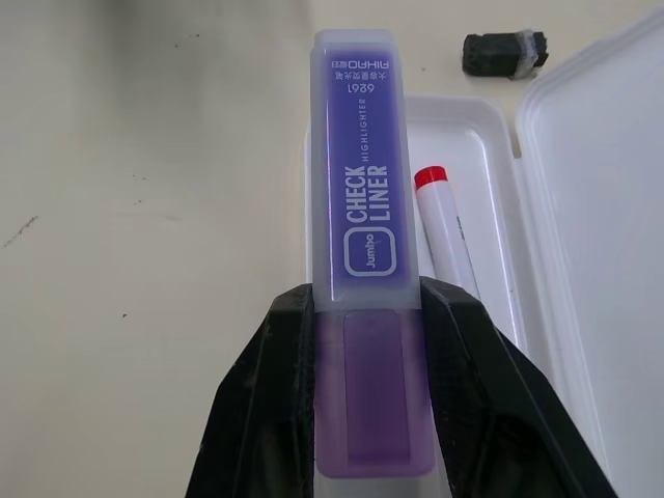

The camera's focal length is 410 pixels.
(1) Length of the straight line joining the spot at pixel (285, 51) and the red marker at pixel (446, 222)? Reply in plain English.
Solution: It comes to 11.4 centimetres.
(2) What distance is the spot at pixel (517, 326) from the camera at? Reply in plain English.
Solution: It's about 16.7 centimetres away.
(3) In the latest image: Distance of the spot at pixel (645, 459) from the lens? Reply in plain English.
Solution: 12.8 centimetres or so.
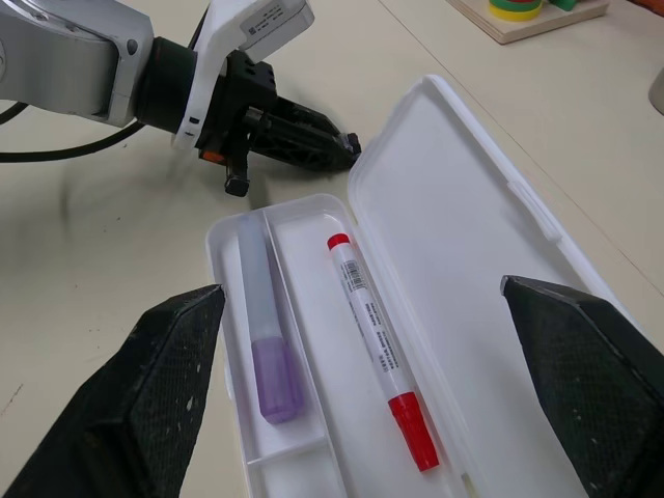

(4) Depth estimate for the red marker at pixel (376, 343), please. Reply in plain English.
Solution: About 21.3 centimetres.
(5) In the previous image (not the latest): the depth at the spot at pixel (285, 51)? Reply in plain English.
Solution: I'd say 19.7 centimetres.
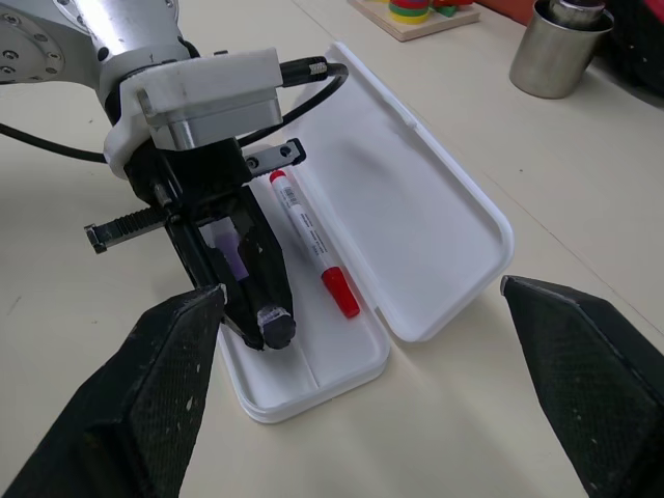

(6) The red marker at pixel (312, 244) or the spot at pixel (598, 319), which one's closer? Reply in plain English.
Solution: The spot at pixel (598, 319), by the look of it.
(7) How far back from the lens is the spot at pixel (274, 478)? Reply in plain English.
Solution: Around 20.1 centimetres.
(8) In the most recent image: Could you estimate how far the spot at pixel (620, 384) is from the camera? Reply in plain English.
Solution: 6.2 centimetres or so.
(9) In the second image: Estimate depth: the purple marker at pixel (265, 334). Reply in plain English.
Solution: I'd say 20.7 centimetres.
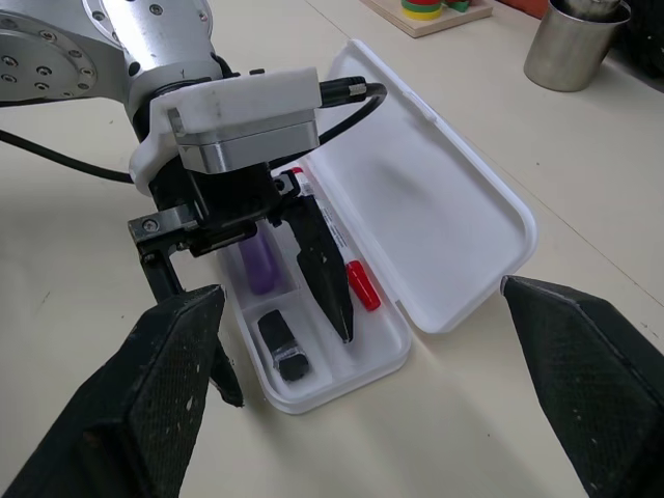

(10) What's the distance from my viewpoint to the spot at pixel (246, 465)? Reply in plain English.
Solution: About 20.6 centimetres.
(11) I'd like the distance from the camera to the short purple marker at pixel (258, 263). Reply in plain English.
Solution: 25.2 centimetres or so.
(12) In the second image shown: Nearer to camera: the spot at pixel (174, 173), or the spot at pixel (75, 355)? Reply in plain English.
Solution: The spot at pixel (75, 355), by the look of it.
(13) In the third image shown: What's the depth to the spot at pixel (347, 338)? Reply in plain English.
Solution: I'd estimate 24.5 centimetres.
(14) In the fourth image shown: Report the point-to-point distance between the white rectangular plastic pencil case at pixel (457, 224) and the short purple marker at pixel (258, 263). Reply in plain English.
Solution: I get 11.9 centimetres.
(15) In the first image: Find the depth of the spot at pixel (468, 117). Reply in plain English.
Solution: It's roughly 19.8 centimetres from the lens.
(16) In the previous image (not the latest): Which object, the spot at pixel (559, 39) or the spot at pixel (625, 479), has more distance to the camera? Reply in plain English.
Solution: The spot at pixel (559, 39), by depth.
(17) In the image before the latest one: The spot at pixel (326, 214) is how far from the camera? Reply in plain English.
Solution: 28.6 centimetres from the camera.
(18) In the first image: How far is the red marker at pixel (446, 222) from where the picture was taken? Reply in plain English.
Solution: The camera is 16.9 centimetres from the red marker at pixel (446, 222).
